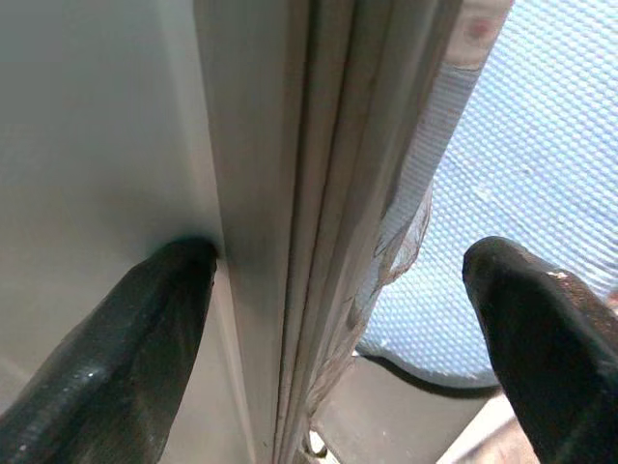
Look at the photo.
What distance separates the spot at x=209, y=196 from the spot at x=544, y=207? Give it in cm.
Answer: 33.1
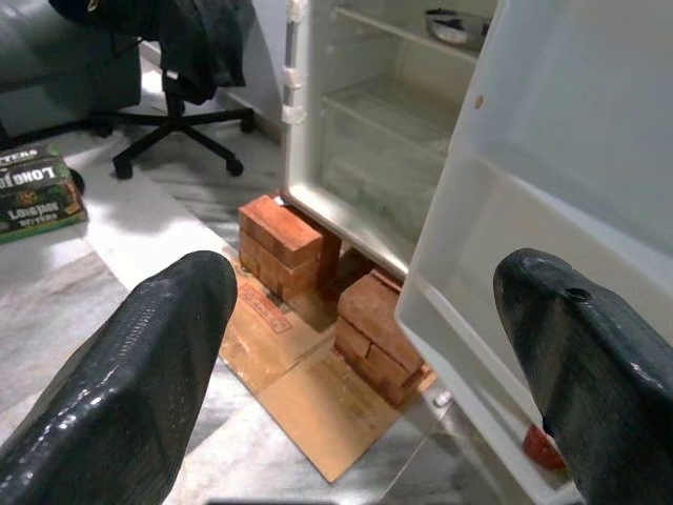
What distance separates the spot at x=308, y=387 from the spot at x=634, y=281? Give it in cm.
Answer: 68.8
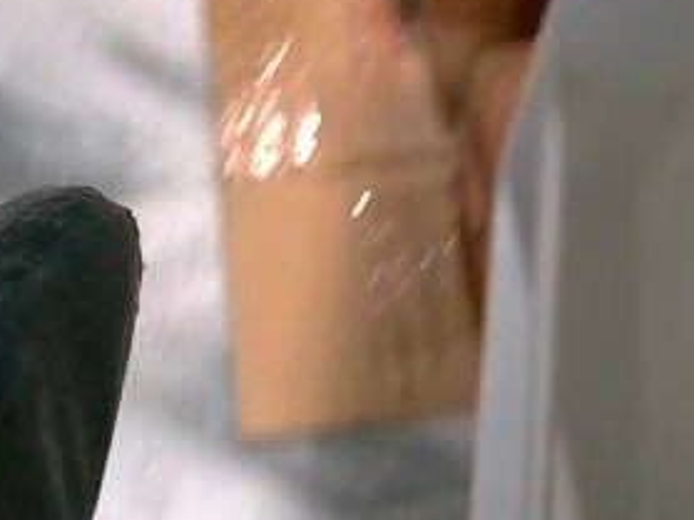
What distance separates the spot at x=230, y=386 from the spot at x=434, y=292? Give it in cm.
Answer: 18.8
